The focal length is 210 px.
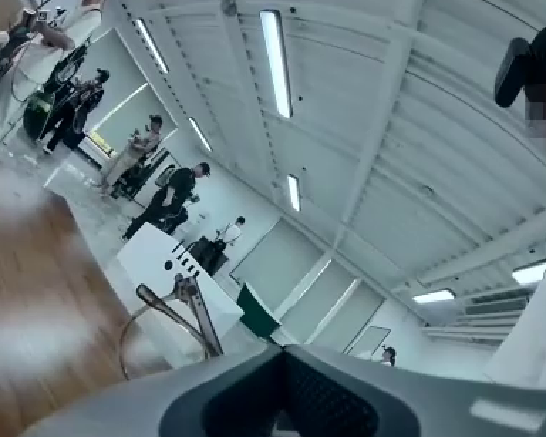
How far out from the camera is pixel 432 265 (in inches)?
117.06

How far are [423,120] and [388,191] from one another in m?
1.186

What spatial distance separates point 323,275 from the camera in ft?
14.824

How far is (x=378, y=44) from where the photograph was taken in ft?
4.524

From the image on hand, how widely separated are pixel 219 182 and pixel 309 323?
12.465 feet

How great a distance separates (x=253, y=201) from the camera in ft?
16.022

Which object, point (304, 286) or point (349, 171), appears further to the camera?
point (304, 286)

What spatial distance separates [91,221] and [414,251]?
15.769 feet

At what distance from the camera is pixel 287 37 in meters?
1.890

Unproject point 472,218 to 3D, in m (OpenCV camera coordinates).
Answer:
(2.223, -0.039, 1.874)

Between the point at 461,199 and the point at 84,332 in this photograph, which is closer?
the point at 84,332

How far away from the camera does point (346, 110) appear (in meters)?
2.215

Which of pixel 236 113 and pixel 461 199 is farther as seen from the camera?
pixel 236 113

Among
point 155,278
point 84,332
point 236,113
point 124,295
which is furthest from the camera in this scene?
point 236,113

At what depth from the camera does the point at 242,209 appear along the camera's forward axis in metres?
4.826

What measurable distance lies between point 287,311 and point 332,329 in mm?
1041

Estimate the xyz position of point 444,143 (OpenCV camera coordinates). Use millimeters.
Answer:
(1555, -716, 1608)

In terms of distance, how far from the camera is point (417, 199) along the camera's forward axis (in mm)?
2378

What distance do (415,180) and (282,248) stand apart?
3056mm

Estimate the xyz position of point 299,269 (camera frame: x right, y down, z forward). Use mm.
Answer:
(568, 1103, 4497)

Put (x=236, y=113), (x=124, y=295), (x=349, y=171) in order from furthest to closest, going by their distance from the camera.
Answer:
(x=236, y=113) > (x=349, y=171) > (x=124, y=295)

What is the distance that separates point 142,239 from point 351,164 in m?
2.869

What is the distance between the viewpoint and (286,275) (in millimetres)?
4474
